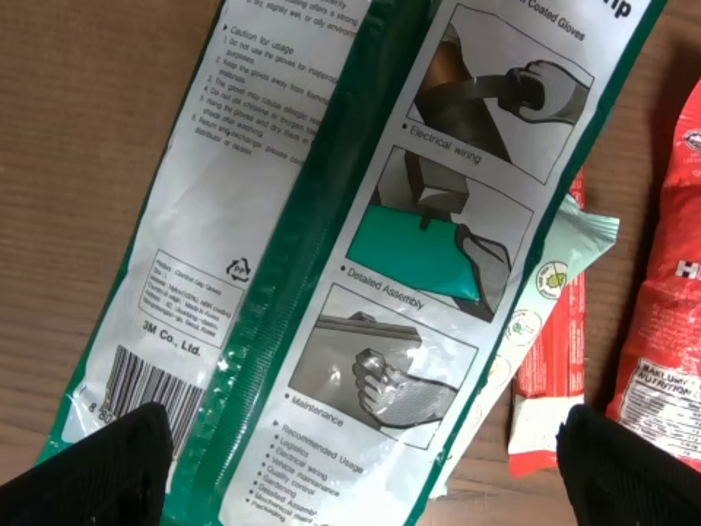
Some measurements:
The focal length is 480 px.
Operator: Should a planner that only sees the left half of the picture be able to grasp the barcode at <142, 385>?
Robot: yes
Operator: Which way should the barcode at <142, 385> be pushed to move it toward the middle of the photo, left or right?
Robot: right
